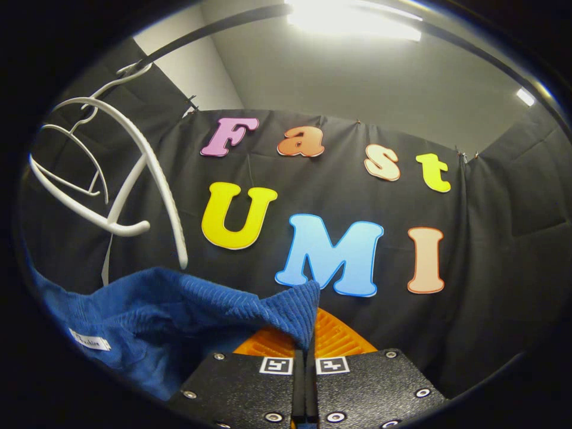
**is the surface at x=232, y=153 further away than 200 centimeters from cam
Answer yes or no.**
no

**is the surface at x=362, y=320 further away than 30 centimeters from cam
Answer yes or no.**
yes

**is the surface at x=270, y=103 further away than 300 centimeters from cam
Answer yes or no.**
no

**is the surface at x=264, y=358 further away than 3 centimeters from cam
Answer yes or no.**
yes

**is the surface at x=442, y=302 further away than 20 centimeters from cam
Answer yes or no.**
yes

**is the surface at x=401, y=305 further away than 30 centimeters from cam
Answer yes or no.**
yes

